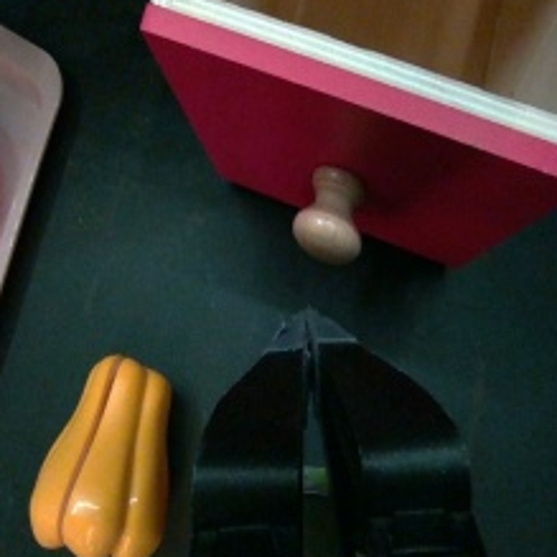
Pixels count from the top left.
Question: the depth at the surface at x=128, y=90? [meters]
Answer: 0.224 m

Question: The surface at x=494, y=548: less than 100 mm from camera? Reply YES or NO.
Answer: NO

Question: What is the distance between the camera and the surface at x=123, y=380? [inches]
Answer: 6.8 in

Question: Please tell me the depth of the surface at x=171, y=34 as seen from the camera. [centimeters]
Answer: 11.7 cm

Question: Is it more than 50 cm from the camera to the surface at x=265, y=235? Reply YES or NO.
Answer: NO

